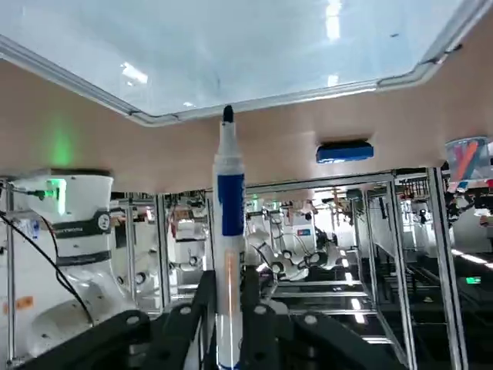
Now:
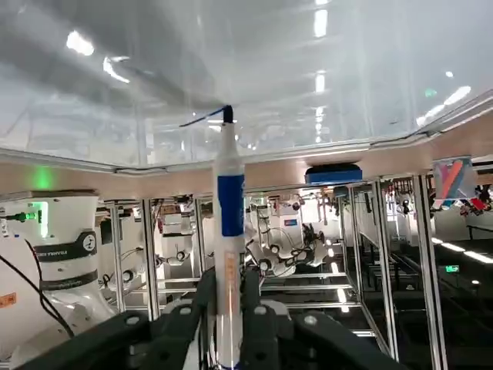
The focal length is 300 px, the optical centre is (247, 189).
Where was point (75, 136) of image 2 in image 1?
[94, 40]
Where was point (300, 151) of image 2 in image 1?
[306, 93]
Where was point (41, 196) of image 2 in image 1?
[59, 174]
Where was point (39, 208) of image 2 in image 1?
[57, 185]
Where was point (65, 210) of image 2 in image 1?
[82, 188]
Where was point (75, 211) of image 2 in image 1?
[91, 190]
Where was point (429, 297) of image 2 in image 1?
[447, 294]
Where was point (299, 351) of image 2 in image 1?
on the gripper
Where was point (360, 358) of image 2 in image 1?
on the gripper
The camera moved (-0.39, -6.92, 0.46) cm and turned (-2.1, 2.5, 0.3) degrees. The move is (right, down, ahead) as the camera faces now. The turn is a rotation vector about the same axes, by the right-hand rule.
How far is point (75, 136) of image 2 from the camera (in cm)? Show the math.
Same point in image 1: (94, 40)
Lens distortion: small
Corrected for the turn = (94, 40) rotated by (2.1, -2.5, -0.3) degrees = (73, 23)
Shift in y = 23 - 136 = -113 px
Pixels from centre = 23 - 189 = -166 px
Depth = (focal length × move down - pixels from centre × move ahead) / shift = (300 × (-6.92) - (-166) × 0.46) / (-113) = (-2076 - (-76.36)) / (-113) = -1999.64 / (-113) = 17.7 cm
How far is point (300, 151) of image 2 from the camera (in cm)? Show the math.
Same point in image 1: (306, 93)
Lens distortion: small
Corrected for the turn = (306, 93) rotated by (2.1, -2.5, -0.3) degrees = (293, 81)
Shift in y = 81 - 151 = -70 px
Pixels from centre = 81 - 189 = -108 px
Depth = (focal length × move down - pixels from centre × move ahead) / shift = (300 × (-6.92) - (-108) × 0.46) / (-70) = (-2076 - (-49.68)) / (-70) = -2026.32 / (-70) = 28.9 cm
